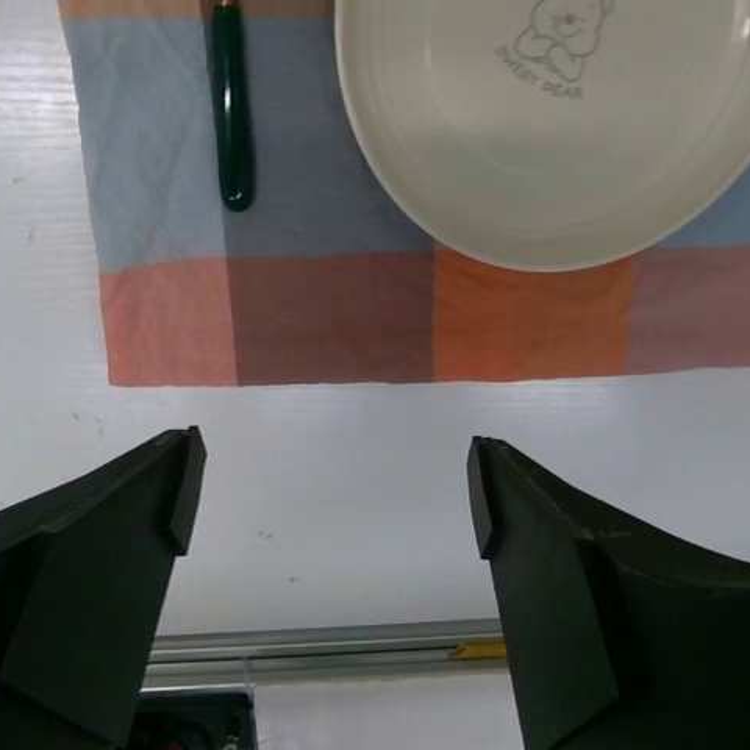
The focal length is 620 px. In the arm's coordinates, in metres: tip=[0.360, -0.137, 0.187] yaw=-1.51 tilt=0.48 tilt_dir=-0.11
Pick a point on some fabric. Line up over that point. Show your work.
Fabric: at (319, 285)
Where the gripper would land: (317, 277)
Gap right in the picture ≈ 0.001 m
Gap up in the picture ≈ -0.004 m
Picture right, in the arm's axes = (cos(yaw), sin(yaw)) = (cos(-1.51), sin(-1.51)) = (0.061, -0.998)
Picture up, in the arm's axes = (-sin(yaw), cos(yaw)) = (0.998, 0.061)
Move = gap right * picture right + gap up * picture up = 0.001 * (0.061, -0.998) + (-0.004) * (0.998, 0.061) = (-0.004, -0.001) m
Target = tip + move = (0.360, -0.137) + (-0.004, -0.001) = (0.356, -0.138) m
Length of the move = sqrt((-0.004)^2 + (-0.001)^2) = 0.004 m
Already lined up (within 0.02 m)? 0.004 < 0.02, so yes
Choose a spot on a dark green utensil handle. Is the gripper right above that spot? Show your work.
Dark green utensil handle: at (228, 82)
Where the gripper would land: (317, 277)
Gap right in the picture ≈ -0.036 m
Gap up in the picture ≈ 0.087 m
Picture right, in the arm's axes = (cos(yaw), sin(yaw)) = (cos(-1.51), sin(-1.51)) = (0.061, -0.998)
Picture up, in the arm's axes = (-sin(yaw), cos(yaw)) = (0.998, 0.061)
Move = gap right * picture right + gap up * picture up = -0.036 * (0.061, -0.998) + 0.087 * (0.998, 0.061) = (0.085, 0.041) m
Target = tip + move = (0.360, -0.137) + (0.085, 0.041) = (0.445, -0.096) m
Length of the move = sqrt(0.085^2 + 0.041^2) = 0.094 m
Lined up (within 0.02 m)? 0.094 >= 0.02, so no
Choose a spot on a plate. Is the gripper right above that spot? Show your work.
Plate: at (549, 133)
Where the gripper would land: (317, 277)
Gap right in the picture ≈ 0.107 m
Gap up in the picture ≈ 0.068 m
Picture right, in the arm's axes = (cos(yaw), sin(yaw)) = (cos(-1.51), sin(-1.51)) = (0.061, -0.998)
Picture up, in the arm's axes = (-sin(yaw), cos(yaw)) = (0.998, 0.061)
Move = gap right * picture right + gap up * picture up = 0.107 * (0.061, -0.998) + 0.068 * (0.998, 0.061) = (0.074, -0.103) m
Target = tip + move = (0.360, -0.137) + (0.074, -0.103) = (0.434, -0.240) m
Length of the move = sqrt(0.074^2 + (-0.103)^2) = 0.127 m
Lined up (within 0.02 m)? 0.127 >= 0.02, so no
